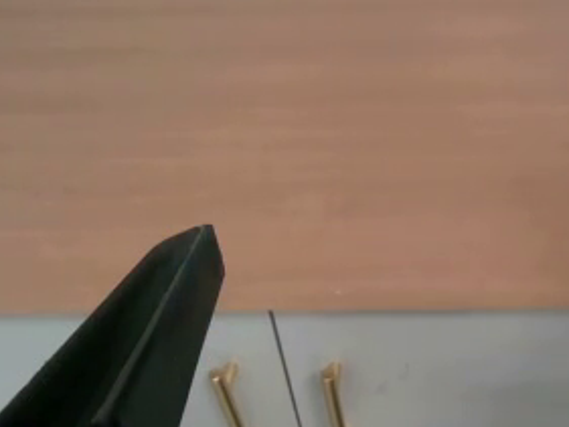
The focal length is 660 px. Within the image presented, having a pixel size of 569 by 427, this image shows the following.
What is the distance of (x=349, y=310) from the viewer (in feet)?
1.421

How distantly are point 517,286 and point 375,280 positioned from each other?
0.090 m

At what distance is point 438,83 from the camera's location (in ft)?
1.992

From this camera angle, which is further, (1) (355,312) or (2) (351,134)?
(2) (351,134)

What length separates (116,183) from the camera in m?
0.542

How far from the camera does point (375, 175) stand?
50.6cm

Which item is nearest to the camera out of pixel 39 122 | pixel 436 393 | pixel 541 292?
pixel 541 292

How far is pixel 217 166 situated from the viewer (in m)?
0.542

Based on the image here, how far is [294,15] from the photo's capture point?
76.9cm

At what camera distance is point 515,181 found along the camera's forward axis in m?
0.476

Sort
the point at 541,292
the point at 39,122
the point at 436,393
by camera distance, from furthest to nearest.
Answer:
the point at 39,122
the point at 436,393
the point at 541,292

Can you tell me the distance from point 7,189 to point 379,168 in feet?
0.940

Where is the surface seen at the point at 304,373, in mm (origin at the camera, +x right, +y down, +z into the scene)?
(15, 120, 491)

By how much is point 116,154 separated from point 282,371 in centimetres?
22.6

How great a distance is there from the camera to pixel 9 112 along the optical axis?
0.656m

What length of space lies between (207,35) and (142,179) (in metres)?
0.261

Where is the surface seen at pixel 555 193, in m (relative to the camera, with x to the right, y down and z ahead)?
(0.198, -0.016, 0.459)

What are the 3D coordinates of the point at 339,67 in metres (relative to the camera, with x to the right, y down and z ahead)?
(0.055, -0.140, 0.654)

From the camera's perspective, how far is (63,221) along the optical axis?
0.514 metres

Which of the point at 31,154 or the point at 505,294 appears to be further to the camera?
the point at 31,154

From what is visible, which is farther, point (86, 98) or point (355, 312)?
point (86, 98)

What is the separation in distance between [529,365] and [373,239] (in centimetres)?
14.9

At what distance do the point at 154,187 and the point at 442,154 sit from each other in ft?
0.730
